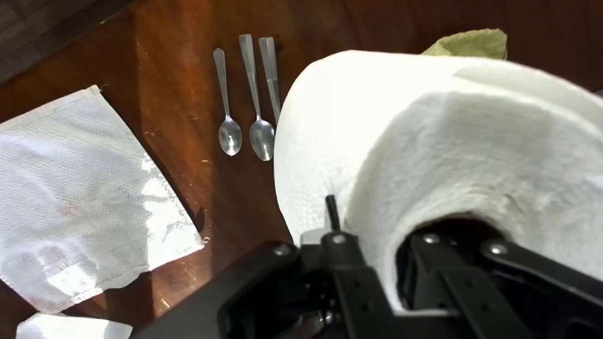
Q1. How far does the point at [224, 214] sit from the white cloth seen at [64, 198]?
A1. 21.4 centimeters

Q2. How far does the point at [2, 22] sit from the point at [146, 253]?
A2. 94.8 centimeters

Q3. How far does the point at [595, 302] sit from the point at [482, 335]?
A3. 4.0 centimeters

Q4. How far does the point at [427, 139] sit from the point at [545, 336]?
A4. 6.6 centimeters

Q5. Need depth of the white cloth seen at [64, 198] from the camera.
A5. 53.2 centimeters

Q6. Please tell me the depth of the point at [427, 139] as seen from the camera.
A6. 13.3 centimeters

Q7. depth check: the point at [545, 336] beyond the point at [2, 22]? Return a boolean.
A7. false

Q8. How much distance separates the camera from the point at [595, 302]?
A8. 9.7 centimeters

